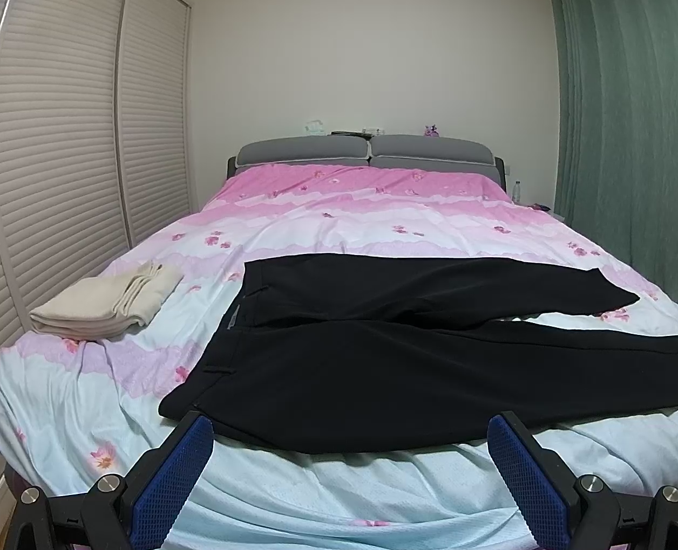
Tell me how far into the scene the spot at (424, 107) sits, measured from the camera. approximately 2.2m
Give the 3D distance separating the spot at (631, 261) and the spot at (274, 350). approximately 2.1m
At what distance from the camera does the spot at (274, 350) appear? approximately 0.5m
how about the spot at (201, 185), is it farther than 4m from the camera no
